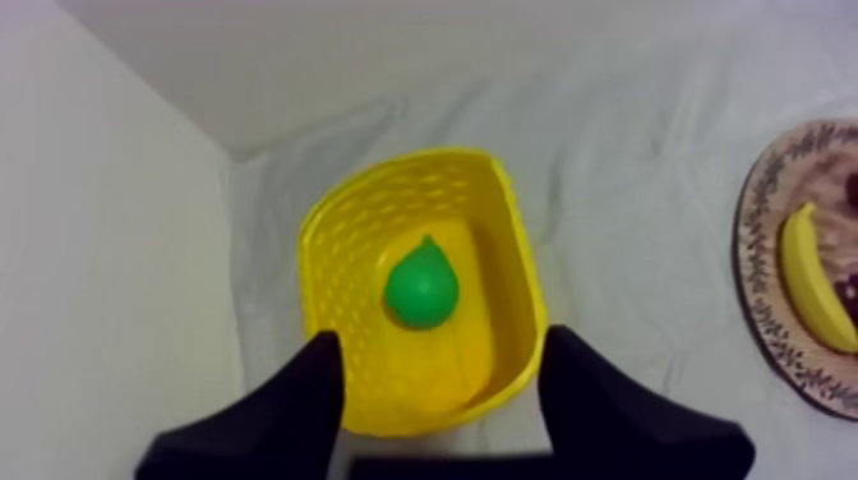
The pear seen at (421,287) and the yellow basket seen at (335,262): distance?
Answer:
11.1 cm
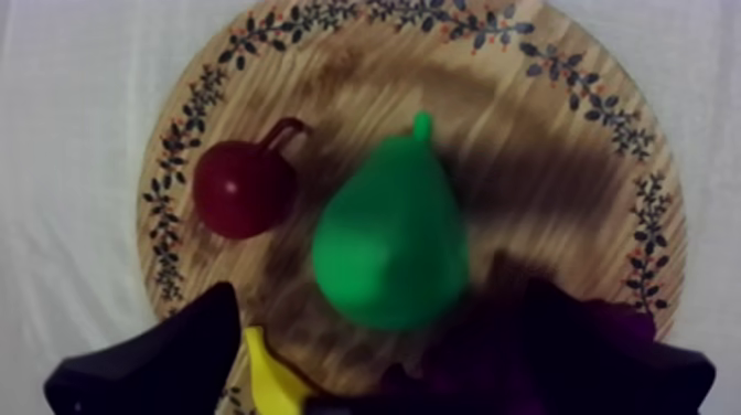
The small red fruit seen at (243,190) and the brown-grained board seen at (550,132): distance?
Answer:
14.8 cm
